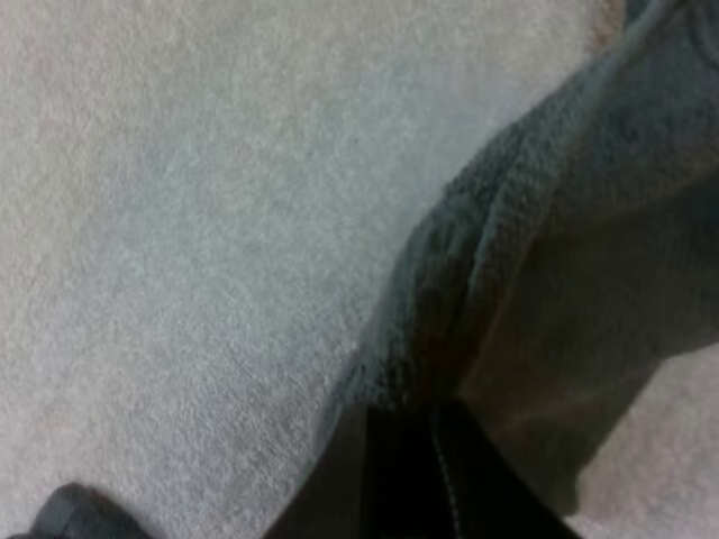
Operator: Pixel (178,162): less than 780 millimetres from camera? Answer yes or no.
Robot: yes
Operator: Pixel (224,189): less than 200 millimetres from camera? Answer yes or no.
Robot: no
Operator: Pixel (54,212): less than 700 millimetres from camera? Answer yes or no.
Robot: yes
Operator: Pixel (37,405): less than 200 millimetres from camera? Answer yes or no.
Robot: no
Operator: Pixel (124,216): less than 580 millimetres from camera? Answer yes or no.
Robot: yes
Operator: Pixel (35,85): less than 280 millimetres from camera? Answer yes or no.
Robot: no
